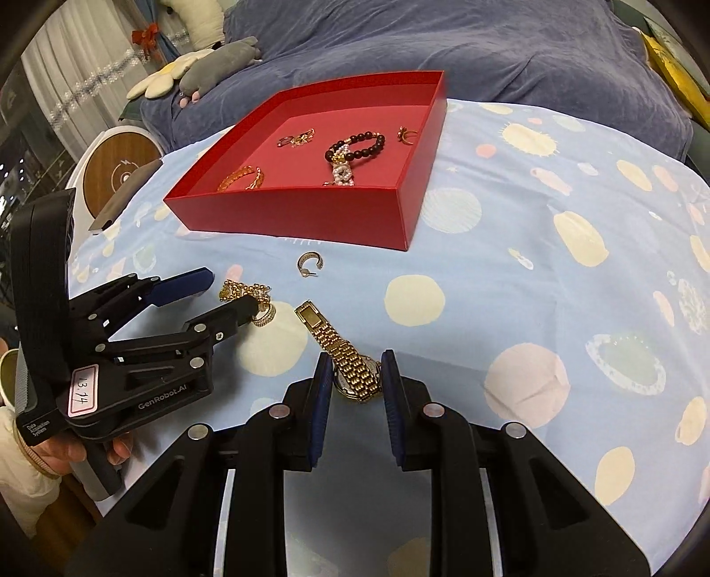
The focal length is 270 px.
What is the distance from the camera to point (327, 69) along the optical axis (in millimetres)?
623

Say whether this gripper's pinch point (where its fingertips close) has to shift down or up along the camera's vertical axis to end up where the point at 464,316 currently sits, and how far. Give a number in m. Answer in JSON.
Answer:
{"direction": "up", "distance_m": 0.021}

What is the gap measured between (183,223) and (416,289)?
0.797ft

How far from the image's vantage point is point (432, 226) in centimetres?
17.8

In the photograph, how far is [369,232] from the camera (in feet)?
0.54

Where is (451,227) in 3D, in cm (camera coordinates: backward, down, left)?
(-17.4, -4.1, -6.5)

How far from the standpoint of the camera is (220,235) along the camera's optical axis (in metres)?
0.23

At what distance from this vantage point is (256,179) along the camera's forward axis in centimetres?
25.3

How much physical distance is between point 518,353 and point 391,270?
89 millimetres

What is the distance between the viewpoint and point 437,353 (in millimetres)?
134

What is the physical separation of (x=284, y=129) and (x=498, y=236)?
1.048 feet

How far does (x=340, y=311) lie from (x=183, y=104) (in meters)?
1.35

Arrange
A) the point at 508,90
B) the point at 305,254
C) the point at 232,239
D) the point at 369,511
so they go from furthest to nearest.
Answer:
the point at 508,90, the point at 232,239, the point at 305,254, the point at 369,511

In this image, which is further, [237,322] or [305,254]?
[305,254]

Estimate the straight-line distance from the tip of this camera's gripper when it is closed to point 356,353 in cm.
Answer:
0.8

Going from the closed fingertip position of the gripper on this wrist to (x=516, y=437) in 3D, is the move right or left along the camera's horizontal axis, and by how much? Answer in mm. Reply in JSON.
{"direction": "right", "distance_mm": 45}

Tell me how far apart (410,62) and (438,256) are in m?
0.71

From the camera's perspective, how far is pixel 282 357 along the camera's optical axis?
0.15m

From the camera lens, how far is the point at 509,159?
7.79 inches

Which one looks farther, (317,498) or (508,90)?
(508,90)

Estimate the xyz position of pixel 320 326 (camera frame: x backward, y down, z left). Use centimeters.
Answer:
(-15.4, 2.1, 2.0)

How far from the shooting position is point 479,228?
168mm

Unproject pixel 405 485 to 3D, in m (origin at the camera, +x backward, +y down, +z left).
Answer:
(-0.101, 0.091, -0.023)

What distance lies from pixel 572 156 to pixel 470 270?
199 mm

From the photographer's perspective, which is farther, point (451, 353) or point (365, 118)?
point (365, 118)

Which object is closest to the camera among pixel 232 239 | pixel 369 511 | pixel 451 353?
pixel 369 511

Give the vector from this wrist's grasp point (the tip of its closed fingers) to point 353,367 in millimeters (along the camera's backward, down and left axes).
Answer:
(-3, 3, 2)
